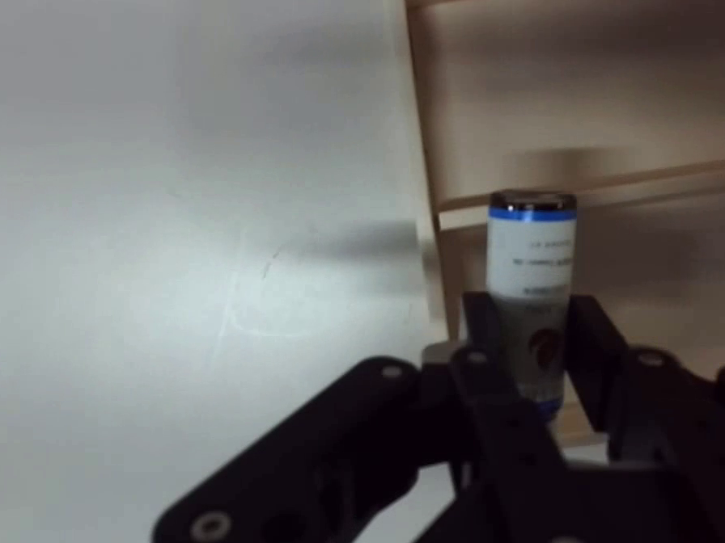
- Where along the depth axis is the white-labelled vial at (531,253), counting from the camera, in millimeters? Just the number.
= 156
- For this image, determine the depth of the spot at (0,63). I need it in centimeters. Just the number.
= 25.0
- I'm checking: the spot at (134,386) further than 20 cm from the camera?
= Yep
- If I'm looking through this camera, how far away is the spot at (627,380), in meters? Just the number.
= 0.116
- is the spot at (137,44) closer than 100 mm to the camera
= Nope
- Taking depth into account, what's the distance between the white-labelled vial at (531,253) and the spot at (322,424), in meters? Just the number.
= 0.080
